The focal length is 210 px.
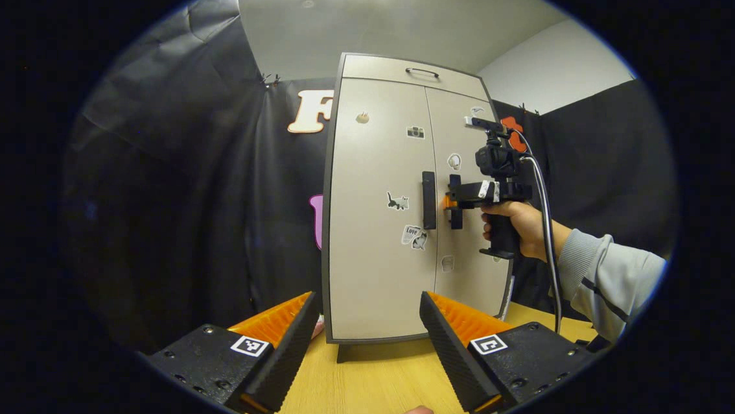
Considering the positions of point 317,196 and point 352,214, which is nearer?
point 352,214

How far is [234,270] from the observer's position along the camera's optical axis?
678mm

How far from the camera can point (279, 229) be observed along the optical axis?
83.6 centimetres

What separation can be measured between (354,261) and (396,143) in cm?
31.9

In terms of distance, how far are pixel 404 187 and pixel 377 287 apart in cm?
26.6

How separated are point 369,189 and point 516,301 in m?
1.206

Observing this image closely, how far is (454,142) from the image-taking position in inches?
19.14

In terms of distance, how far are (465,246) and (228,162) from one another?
838mm

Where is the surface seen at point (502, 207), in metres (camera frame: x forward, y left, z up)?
(0.279, -0.214, -0.003)

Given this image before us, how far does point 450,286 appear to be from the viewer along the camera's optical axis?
0.457 metres

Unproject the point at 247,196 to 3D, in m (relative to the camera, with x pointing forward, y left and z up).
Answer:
(0.822, 0.541, 0.052)

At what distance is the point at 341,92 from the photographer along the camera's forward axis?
46.7 cm

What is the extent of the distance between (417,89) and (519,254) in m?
0.539

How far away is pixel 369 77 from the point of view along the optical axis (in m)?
0.486

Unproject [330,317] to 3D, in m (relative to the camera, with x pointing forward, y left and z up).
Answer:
(0.421, 0.086, -0.297)

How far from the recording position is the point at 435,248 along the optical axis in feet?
1.501

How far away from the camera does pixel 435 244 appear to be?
458mm

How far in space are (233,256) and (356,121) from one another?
28.31 inches

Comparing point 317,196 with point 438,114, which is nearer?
point 438,114

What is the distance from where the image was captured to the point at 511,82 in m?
1.392
